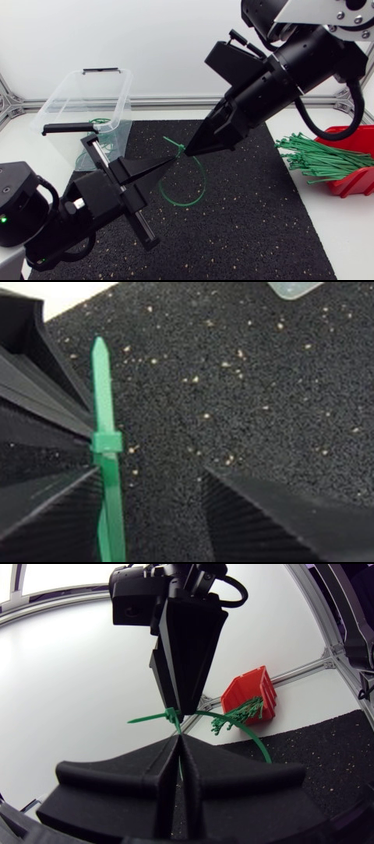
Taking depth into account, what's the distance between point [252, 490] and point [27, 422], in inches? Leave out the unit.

3.4

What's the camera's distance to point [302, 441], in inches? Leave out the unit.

13.4

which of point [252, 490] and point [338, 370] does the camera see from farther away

point [338, 370]

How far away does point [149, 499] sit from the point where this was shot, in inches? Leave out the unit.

13.9

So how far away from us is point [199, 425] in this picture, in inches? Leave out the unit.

14.5

